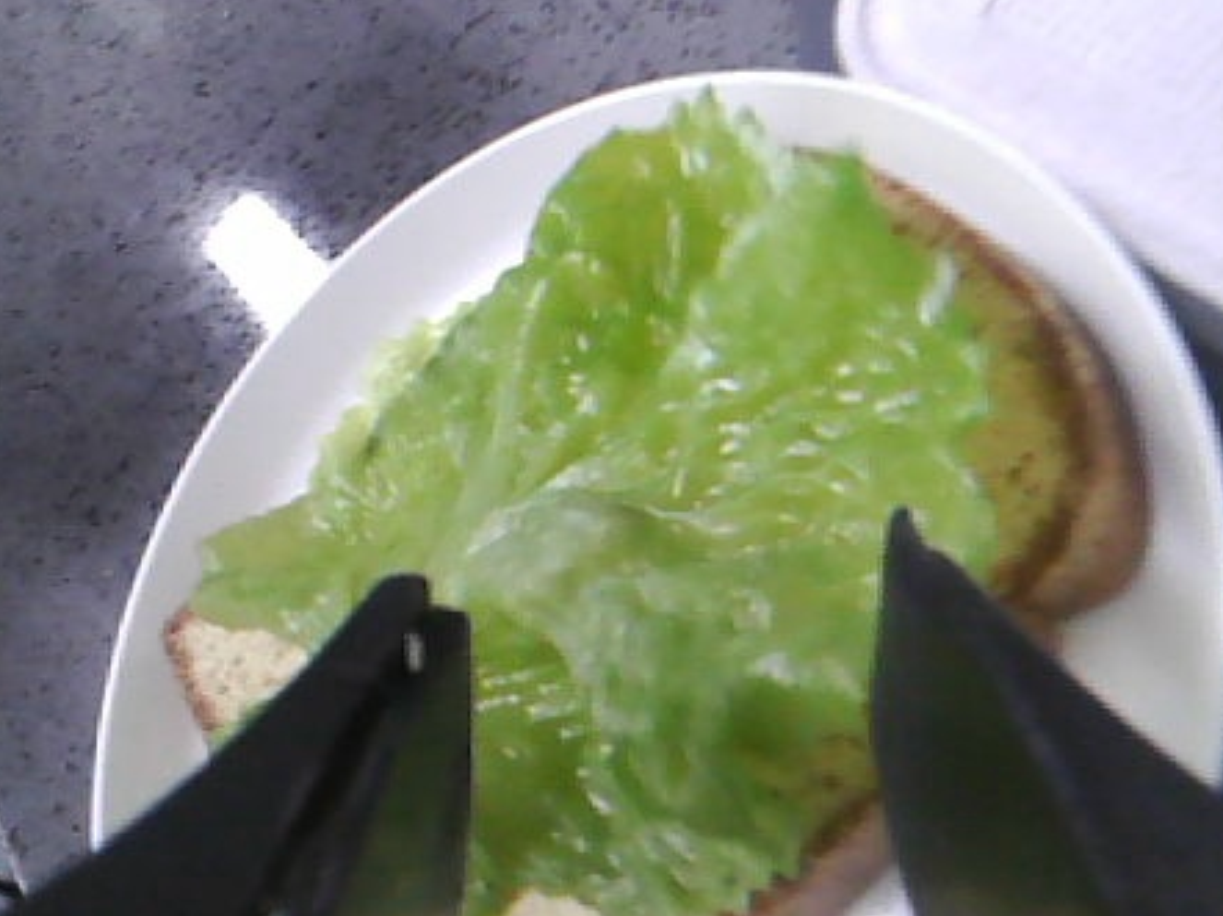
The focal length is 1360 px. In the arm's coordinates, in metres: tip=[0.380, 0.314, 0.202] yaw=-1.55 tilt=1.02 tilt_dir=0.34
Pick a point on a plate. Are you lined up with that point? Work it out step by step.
Plate: at (1157, 654)
Going straight down, the gripper lands at: (959, 846)
Offset right in the image ≈ 0.030 m
Offset up in the image ≈ 0.018 m
Image right, in the arm's axes = (cos(yaw), sin(yaw)) = (cos(-1.55), sin(-1.55)) = (0.021, -1.000)
Image up, in the arm's axes = (-sin(yaw), cos(yaw)) = (1.000, 0.021)
Move = offset right · image right + offset up · image up = 0.030 · (0.021, -1.000) + 0.018 · (1.000, 0.021) = (0.019, -0.030) m
New position = tip + move = (0.380, 0.314) + (0.019, -0.030) = (0.399, 0.284) m
Distance to move = √(0.019² + (-0.030)²) = 0.036 m
Lined up (within 0.02 m)? 0.036 ≥ 0.02, so no
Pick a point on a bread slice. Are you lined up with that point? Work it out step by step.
Bread slice: at (1061, 463)
Going straight down, the gripper lands at: (959, 846)
Offset right in the image ≈ 0.026 m
Offset up in the image ≈ 0.037 m
Image right, in the arm's axes = (cos(yaw), sin(yaw)) = (cos(-1.55), sin(-1.55)) = (0.021, -1.000)
Image up, in the arm's axes = (-sin(yaw), cos(yaw)) = (1.000, 0.021)
Move = offset right · image right + offset up · image up = 0.026 · (0.021, -1.000) + 0.037 · (1.000, 0.021) = (0.038, -0.025) m
New position = tip + move = (0.380, 0.314) + (0.038, -0.025) = (0.418, 0.289) m
Distance to move = √(0.038² + (-0.025)²) = 0.045 m
Lined up (within 0.02 m)? 0.045 ≥ 0.02, so no
